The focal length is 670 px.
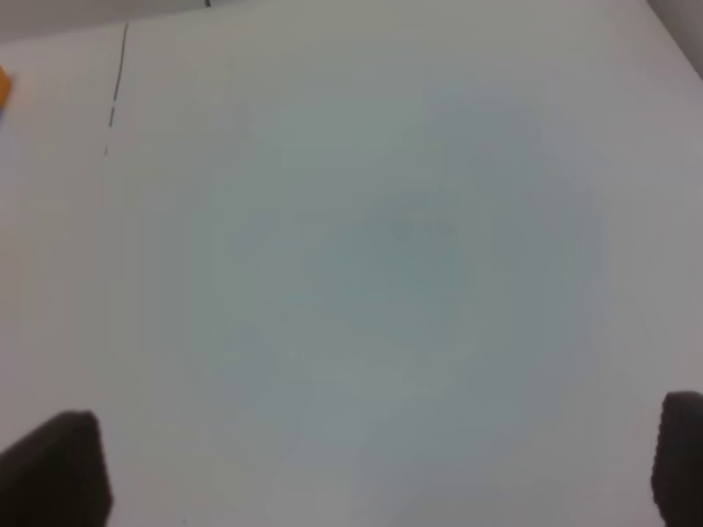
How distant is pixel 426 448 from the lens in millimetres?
363

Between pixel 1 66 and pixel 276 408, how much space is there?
46.0 centimetres

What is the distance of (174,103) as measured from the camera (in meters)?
0.574

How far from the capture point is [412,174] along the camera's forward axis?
498 mm

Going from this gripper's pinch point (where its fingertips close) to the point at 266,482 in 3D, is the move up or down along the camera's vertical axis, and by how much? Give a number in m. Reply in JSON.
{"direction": "down", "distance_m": 0.086}

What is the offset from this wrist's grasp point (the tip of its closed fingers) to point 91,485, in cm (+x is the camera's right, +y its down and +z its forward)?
(-4.7, 0.8, -0.6)

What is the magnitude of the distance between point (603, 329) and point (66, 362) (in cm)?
32.7

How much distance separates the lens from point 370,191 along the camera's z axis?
49.0 cm

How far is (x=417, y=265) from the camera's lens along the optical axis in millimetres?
443

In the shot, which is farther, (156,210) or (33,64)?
(33,64)

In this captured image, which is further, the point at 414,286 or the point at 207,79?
the point at 207,79

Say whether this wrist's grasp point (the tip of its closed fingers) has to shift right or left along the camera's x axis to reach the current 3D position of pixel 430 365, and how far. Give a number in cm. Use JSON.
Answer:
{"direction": "right", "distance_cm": 4.2}

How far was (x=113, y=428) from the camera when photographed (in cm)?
38.6

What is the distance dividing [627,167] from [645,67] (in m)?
0.126

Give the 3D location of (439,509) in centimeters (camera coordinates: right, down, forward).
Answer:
(4.4, 12.5, 34.2)

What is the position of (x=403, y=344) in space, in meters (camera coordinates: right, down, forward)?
(0.030, 0.048, 0.406)

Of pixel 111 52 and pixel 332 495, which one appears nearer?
pixel 332 495

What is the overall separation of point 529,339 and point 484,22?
34.4 centimetres

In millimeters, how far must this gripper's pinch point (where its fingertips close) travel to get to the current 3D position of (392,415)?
263

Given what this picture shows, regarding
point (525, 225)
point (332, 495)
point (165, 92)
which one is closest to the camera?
point (332, 495)

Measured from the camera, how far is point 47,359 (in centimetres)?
42.0

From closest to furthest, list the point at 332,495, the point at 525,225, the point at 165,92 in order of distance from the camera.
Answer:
the point at 332,495 < the point at 525,225 < the point at 165,92

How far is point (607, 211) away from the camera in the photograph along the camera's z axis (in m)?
0.461

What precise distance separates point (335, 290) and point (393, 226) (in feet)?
0.219

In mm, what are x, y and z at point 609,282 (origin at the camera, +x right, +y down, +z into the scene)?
(160, 11, 423)

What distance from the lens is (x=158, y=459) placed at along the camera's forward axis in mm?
372

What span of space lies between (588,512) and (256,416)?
0.182m
